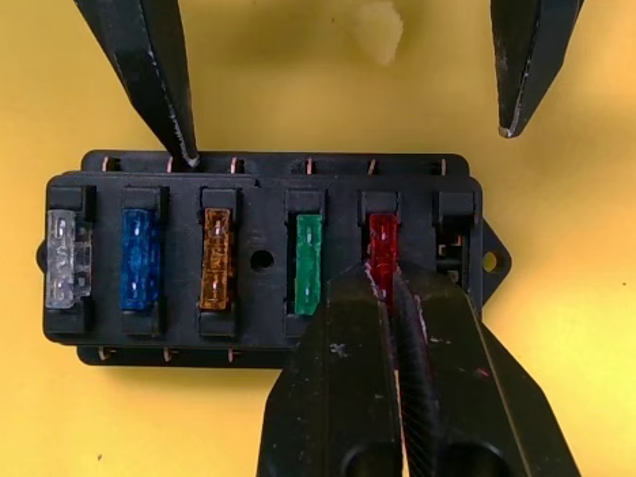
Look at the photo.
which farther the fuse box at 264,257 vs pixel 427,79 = Pixel 427,79
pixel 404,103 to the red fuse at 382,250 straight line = 5 cm
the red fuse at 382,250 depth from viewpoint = 11 cm
